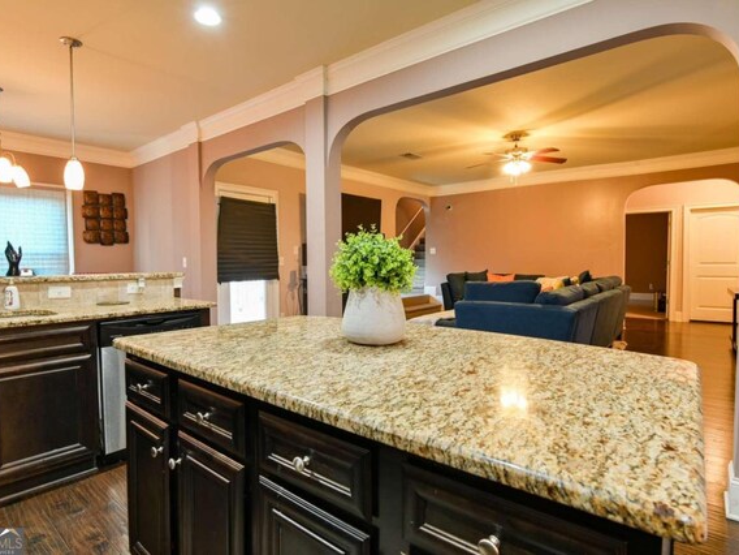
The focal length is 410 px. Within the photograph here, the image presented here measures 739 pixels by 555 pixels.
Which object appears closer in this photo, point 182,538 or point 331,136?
point 182,538

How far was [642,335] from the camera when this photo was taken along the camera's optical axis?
6.41 metres

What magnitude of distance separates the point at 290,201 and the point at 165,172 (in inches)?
65.8

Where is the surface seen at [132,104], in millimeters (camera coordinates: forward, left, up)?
(4031, 2375, 1721)

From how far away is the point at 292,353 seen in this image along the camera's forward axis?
133 cm

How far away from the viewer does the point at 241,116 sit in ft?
13.6

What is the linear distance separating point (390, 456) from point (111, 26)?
3265 millimetres

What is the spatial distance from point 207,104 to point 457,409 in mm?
4203

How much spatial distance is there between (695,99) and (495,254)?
13.8ft

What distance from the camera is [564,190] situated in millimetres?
7182

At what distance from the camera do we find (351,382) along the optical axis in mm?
1024

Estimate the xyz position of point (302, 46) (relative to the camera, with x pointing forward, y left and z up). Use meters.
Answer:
(2.95, 0.49, 1.67)

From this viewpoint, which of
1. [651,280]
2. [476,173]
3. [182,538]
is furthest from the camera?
[651,280]

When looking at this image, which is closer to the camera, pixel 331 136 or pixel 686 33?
pixel 686 33

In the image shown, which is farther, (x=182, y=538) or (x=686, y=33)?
(x=686, y=33)

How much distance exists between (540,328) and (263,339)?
9.20ft

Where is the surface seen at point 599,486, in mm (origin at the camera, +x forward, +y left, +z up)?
(560, -308, -281)

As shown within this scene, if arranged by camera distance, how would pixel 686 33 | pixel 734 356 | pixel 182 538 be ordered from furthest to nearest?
pixel 734 356 > pixel 686 33 > pixel 182 538

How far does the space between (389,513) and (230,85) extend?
3.76 m

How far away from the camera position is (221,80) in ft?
11.5

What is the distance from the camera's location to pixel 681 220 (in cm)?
779

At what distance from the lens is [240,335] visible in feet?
5.41

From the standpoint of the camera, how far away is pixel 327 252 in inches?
135
